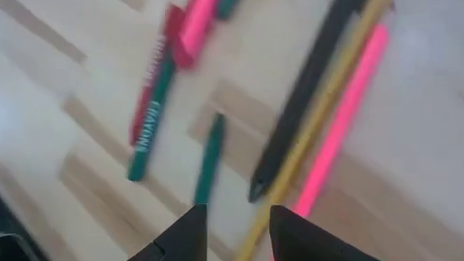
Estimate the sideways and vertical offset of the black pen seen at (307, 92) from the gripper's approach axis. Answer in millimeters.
36mm right; 37mm up
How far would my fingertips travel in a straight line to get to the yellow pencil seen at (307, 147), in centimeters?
5.8cm
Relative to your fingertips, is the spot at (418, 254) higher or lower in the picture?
lower
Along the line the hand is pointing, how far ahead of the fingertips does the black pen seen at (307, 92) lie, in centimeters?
5.2cm
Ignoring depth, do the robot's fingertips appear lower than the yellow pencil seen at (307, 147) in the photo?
yes
